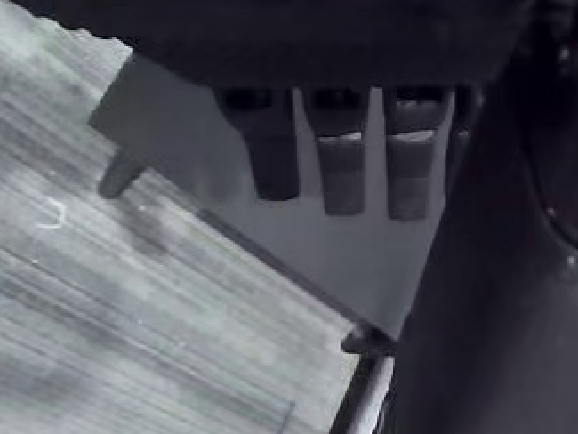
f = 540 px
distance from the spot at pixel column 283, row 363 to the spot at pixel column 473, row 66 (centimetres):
73
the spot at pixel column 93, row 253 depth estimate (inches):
27
